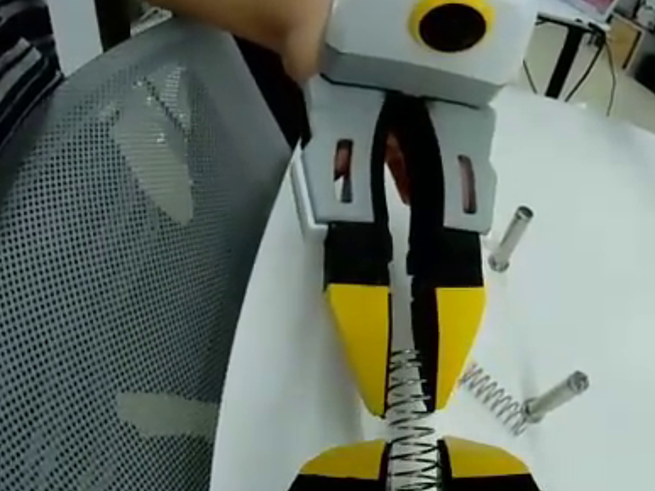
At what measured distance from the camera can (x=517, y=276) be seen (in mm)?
241

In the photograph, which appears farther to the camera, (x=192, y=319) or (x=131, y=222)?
(x=192, y=319)

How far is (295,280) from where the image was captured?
249mm

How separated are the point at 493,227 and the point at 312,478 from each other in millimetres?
254

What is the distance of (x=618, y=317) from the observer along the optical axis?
210 millimetres

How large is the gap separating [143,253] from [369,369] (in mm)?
165

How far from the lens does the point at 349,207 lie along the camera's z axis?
12.6 cm

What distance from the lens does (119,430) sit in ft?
0.547

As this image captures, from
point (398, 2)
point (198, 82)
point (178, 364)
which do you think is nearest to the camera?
point (398, 2)

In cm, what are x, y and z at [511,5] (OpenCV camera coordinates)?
(5.4, -8.2, 8.8)

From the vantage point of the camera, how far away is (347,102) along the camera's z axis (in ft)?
0.439

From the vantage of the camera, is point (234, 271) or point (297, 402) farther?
point (234, 271)

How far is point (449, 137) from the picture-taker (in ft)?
0.449

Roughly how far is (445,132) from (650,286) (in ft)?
0.885

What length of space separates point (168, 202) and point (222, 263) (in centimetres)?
6.3

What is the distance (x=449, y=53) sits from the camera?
0.109 m

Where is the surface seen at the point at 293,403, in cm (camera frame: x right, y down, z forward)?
(-2.2, 8.9, 19.2)
